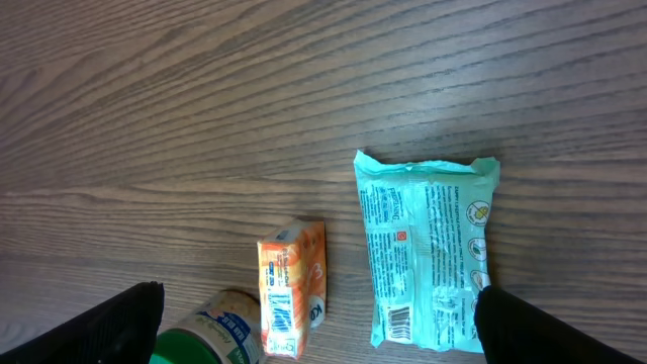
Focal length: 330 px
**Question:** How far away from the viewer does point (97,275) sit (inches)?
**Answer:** Approx. 13.1 in

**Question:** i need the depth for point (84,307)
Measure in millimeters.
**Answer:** Approx. 348 mm

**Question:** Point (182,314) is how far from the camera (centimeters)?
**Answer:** Approx. 29.5 cm

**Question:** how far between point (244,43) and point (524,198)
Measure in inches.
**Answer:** Approx. 8.1 in

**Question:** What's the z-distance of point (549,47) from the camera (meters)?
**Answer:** Approx. 0.168 m

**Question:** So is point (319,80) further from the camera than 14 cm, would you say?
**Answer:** Yep

